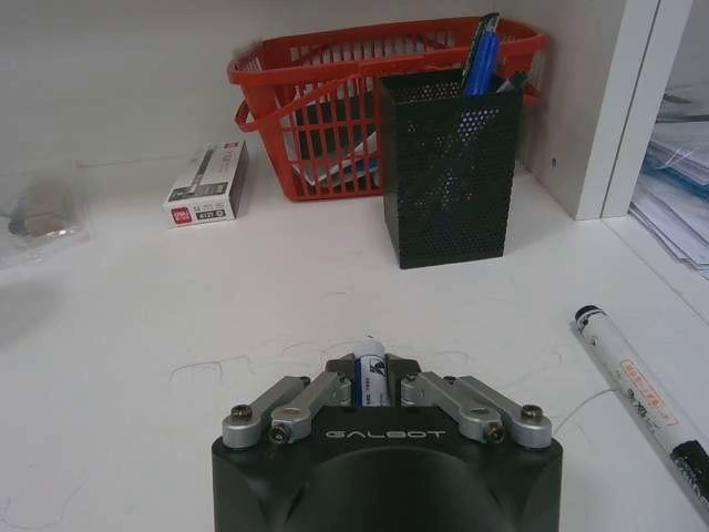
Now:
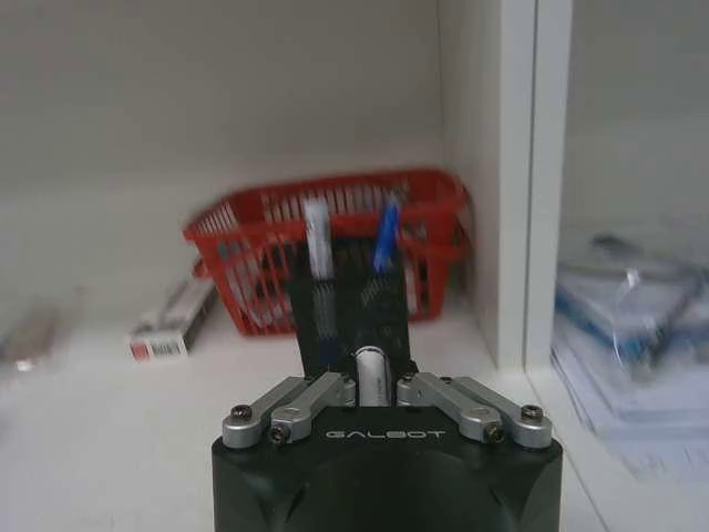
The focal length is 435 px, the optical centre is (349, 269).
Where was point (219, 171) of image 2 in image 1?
[240, 19]
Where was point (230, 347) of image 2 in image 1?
[278, 211]
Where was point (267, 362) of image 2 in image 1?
[326, 222]
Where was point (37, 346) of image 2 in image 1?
[63, 217]
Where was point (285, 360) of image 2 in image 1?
[345, 219]
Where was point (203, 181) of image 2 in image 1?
[220, 32]
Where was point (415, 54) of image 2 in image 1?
out of view
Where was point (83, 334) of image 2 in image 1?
[105, 206]
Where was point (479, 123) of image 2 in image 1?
out of view
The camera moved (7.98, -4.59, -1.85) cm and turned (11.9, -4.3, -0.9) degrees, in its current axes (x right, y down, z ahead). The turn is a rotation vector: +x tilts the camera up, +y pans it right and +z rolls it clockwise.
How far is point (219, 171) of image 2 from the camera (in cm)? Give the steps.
Same point in image 1: (240, 19)
Lens distortion: small
Corrected for the turn = (240, 19) rotated by (-11.9, 4.3, 0.9) degrees = (285, 129)
Disparity in x = 285 − 219 = 66 px
Pixels from centre = 285 − 349 = -64 px
Depth = (focal length × move right − pixels from centre × move ahead) ÷ disparity = (435 × 7.98 − (-64) × (-1.85)) ÷ 66 = (3471.3 − 118.4) ÷ 66 = 3352.9 ÷ 66 = 50.8 cm
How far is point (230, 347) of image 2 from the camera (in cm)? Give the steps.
Same point in image 1: (278, 211)
Lens distortion: small
Corrected for the turn = (278, 211) rotated by (-11.9, 4.3, 0.9) degrees = (312, 301)
Disparity in x = 312 − 230 = 82 px
Pixels from centre = 312 − 349 = -37 px
Depth = (focal length × move right − pixels from centre × move ahead) ÷ disparity = (435 × 7.98 − (-37) × (-1.85)) ÷ 82 = (3471.3 − 68.45) ÷ 82 = 3402.85 ÷ 82 = 41.5 cm
